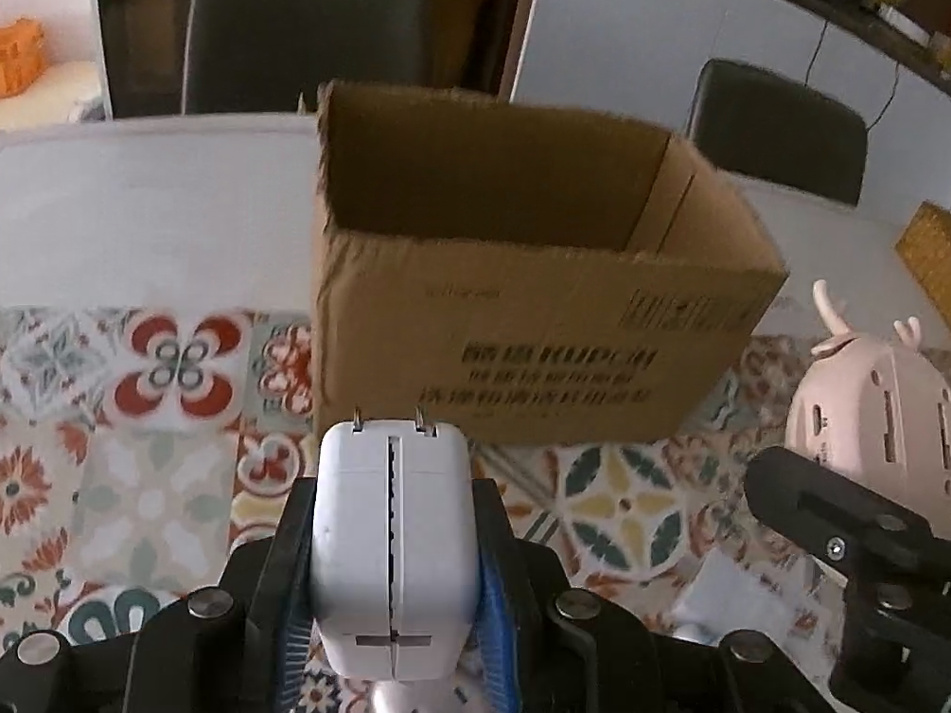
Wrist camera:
Q1. If a sorter got both items wrong, which would it have put in the 'large' bin: the white charger block at pixel (x=396, y=541) or the cardboard box at pixel (x=533, y=276)?
A1. The white charger block.

Q2. Which would need a smaller patch of clear table to be put down, the cardboard box at pixel (x=533, y=276) or the white charger block at pixel (x=396, y=541)?
A2. The white charger block.

